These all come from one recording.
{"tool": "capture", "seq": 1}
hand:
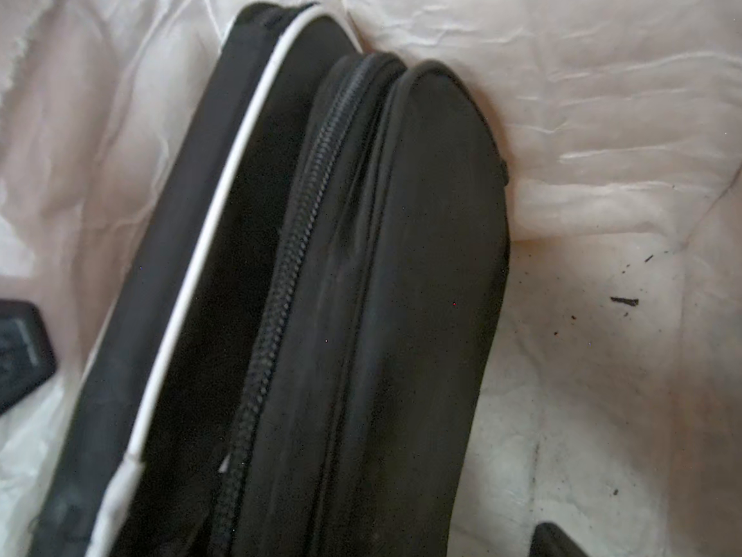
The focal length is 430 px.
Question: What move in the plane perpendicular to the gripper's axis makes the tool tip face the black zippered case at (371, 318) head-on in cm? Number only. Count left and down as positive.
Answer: [0.0, -3.7]

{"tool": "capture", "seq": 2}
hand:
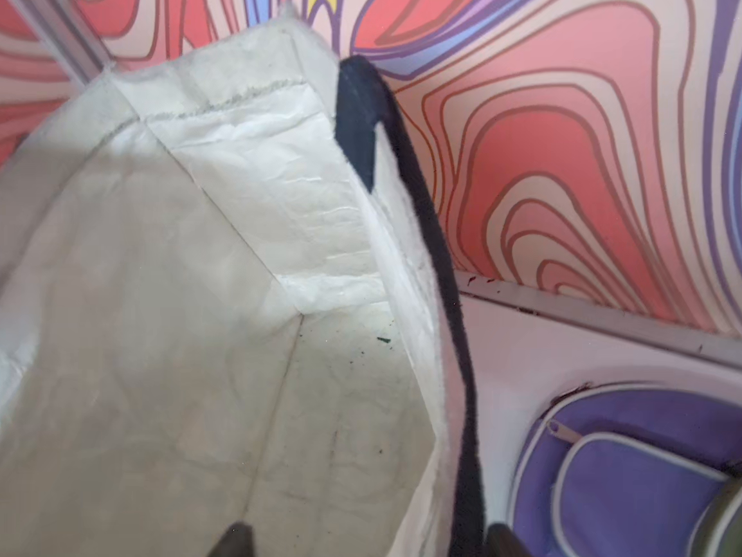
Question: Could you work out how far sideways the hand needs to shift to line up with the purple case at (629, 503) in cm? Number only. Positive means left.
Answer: -15.2

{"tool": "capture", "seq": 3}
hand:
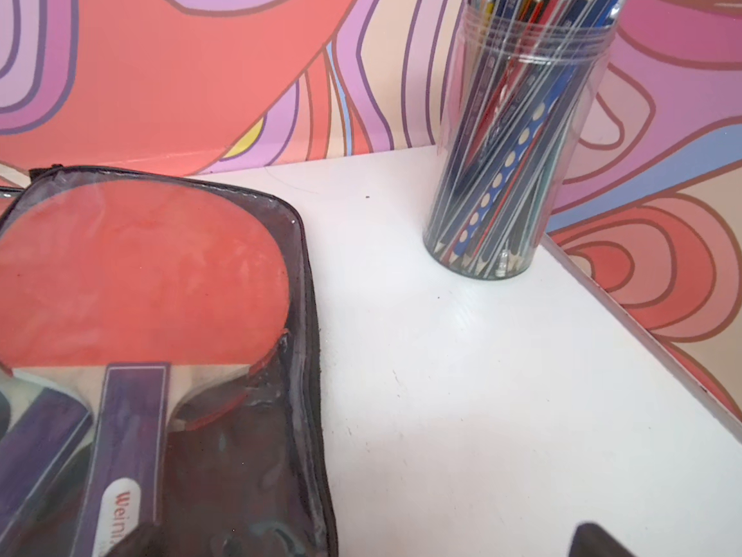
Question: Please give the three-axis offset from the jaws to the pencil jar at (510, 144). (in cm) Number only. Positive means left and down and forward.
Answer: [-8.3, -5.2, 20.5]

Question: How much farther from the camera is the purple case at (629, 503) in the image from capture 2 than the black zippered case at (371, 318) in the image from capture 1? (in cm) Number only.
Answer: 14.4

